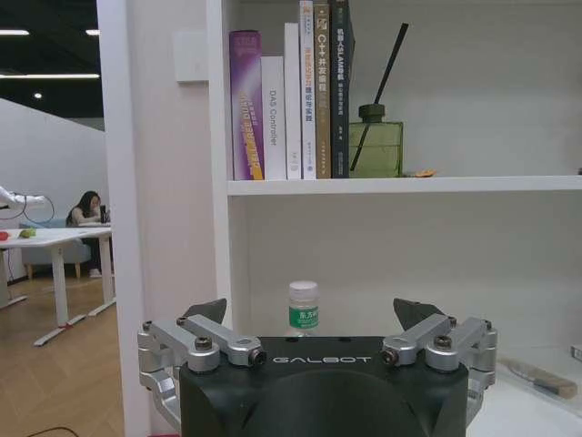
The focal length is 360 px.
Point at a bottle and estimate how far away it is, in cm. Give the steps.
Location: (304, 291)
Edge pixels: (288, 308), (317, 309)
Span in the image = √((317 - 288)² + (309 - 308)²) = 29 px
Actual span ≈ 3.9 cm
Distance = focal length · actual span / span in the image = 360 · 3.9 / 29 = 48.4 cm
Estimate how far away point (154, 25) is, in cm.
65.4
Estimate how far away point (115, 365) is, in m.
2.198
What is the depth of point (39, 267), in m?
4.663
